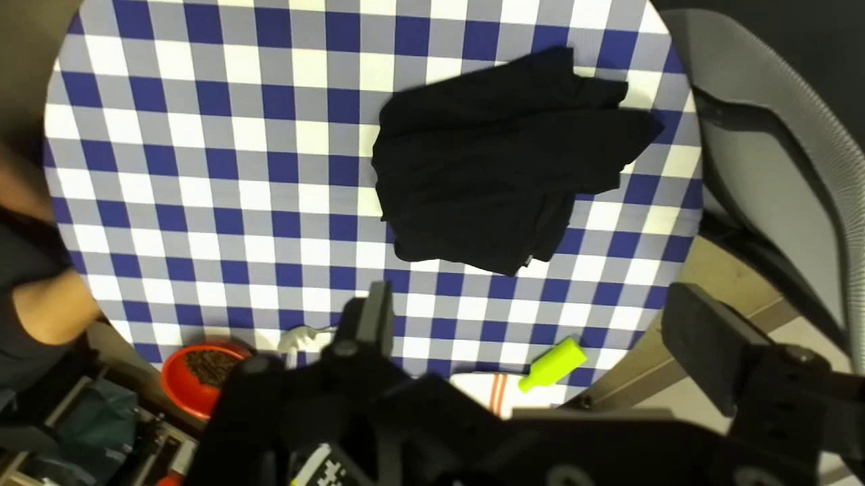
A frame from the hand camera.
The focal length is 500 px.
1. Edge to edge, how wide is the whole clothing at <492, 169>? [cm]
38.1 cm
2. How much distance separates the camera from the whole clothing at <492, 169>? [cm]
64.8 cm
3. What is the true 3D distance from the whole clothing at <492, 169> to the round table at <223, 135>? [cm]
36.2 cm
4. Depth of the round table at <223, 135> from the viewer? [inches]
26.1 in
